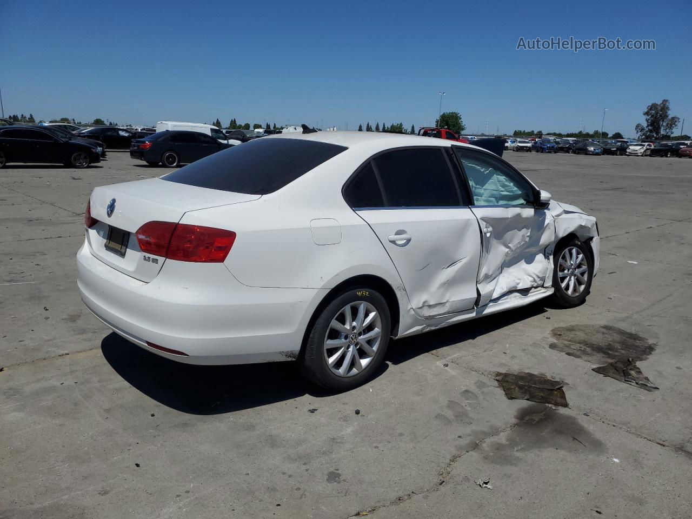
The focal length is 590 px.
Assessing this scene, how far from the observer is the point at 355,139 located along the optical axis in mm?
4297

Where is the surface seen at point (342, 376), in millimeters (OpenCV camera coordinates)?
(-23, 774, 3875)

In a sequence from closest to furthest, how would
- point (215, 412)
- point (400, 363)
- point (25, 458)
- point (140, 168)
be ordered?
point (25, 458) → point (215, 412) → point (400, 363) → point (140, 168)

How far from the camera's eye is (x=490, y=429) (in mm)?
3564

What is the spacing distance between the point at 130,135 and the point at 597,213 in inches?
1102

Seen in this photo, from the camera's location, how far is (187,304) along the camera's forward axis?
10.5 ft

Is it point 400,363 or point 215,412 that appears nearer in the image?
point 215,412

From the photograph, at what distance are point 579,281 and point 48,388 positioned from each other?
488 centimetres

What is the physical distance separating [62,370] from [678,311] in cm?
574

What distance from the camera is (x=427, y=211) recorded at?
4.28 metres

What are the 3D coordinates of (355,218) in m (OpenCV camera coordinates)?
(0.06, -0.27, 3.79)

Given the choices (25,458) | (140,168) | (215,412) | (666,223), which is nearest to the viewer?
(25,458)

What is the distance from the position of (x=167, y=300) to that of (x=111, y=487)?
0.98m

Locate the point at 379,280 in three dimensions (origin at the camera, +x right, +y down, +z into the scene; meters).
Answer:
(0.22, 0.14, 3.92)

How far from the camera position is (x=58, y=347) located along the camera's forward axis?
14.6 ft

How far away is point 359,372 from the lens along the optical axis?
3977 millimetres

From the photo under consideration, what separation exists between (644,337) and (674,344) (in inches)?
10.1

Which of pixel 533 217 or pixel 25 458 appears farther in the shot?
pixel 533 217

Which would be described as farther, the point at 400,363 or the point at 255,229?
the point at 400,363

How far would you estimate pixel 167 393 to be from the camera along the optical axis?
3852 millimetres

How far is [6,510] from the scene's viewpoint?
265cm

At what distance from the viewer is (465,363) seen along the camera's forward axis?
14.9 ft

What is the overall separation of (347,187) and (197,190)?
0.97m
